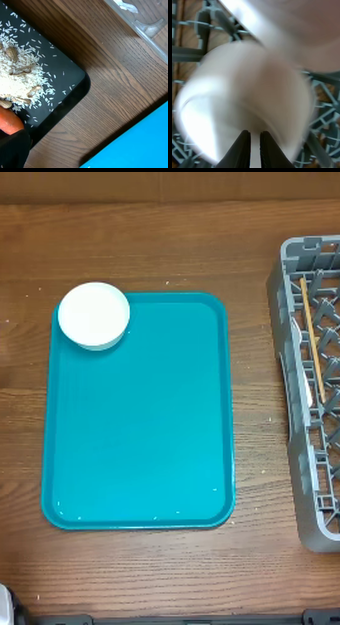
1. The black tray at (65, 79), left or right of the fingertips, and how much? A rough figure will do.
Left by 6 centimetres
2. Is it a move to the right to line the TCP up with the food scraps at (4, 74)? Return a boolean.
False
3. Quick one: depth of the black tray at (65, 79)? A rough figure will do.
24 centimetres
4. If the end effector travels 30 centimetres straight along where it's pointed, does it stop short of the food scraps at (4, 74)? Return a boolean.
False
